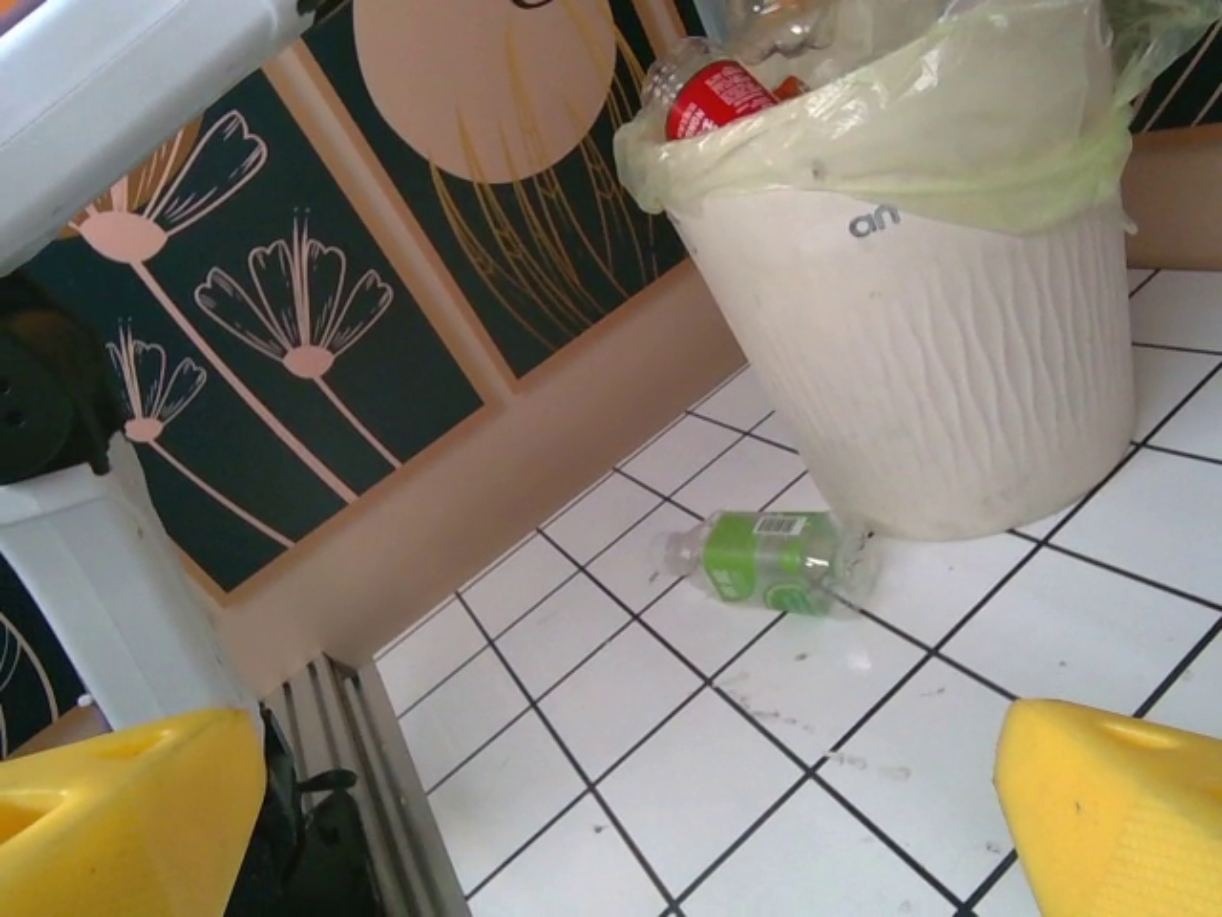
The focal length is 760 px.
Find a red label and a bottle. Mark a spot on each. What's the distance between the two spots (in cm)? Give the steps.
Red label: pixel (722, 94), depth ≈ 43.4 cm
Bottle: pixel (783, 562), depth ≈ 47.2 cm
Difference in the image plane ≈ 27.9 cm
Depth difference = 47.2 - 43.4 = 3.8 cm
Straight-line distance = √(difference in the image plane² + depth difference²) = √(27.9² + 3.8²) = 28.2 cm
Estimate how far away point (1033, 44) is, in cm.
30.4
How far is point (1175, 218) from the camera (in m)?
0.58
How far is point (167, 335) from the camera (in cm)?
63.4
